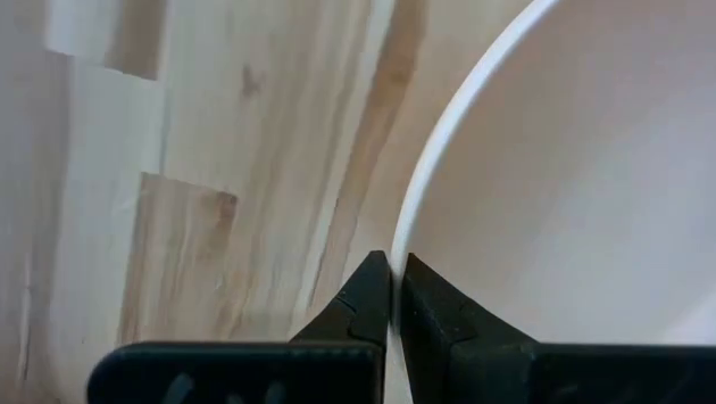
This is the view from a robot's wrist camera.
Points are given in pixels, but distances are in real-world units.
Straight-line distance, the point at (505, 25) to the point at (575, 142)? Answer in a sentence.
A string stretched from the point at (505, 25) to the point at (575, 142) would measure 74 mm.
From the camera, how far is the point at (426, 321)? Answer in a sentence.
Looking through the camera, the point at (426, 321) is about 71 mm away.
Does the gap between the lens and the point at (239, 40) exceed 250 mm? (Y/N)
N
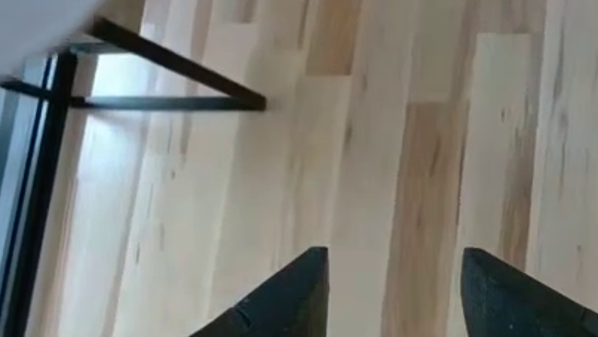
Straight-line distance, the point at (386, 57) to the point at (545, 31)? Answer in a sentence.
A string stretched from the point at (386, 57) to the point at (545, 31) would measure 109 mm.
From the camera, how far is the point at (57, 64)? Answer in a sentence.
Looking through the camera, the point at (57, 64) is about 466 mm away.
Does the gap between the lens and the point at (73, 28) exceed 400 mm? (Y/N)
N
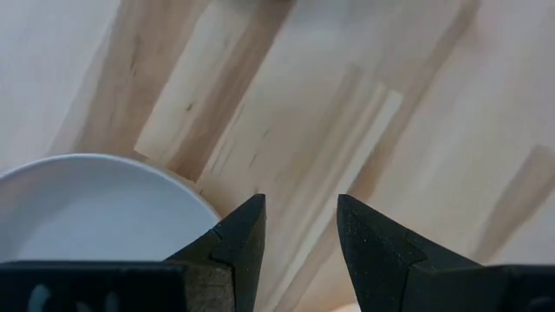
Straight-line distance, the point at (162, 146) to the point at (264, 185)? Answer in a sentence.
A string stretched from the point at (162, 146) to the point at (264, 185) would measure 68 mm.
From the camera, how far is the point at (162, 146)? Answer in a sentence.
Looking through the camera, the point at (162, 146) is about 174 mm away.
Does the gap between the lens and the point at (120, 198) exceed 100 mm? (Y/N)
Y
